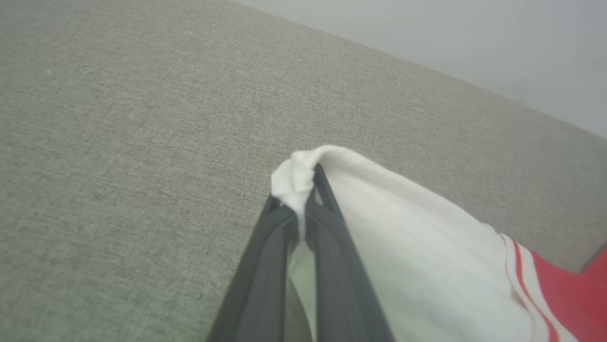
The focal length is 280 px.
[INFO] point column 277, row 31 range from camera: 0.296 metres
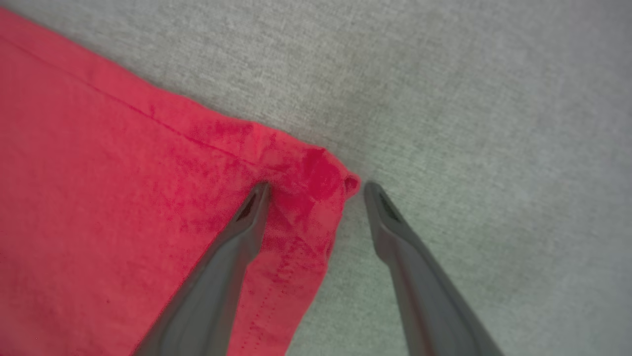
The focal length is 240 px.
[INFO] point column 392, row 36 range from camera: 0.090 metres
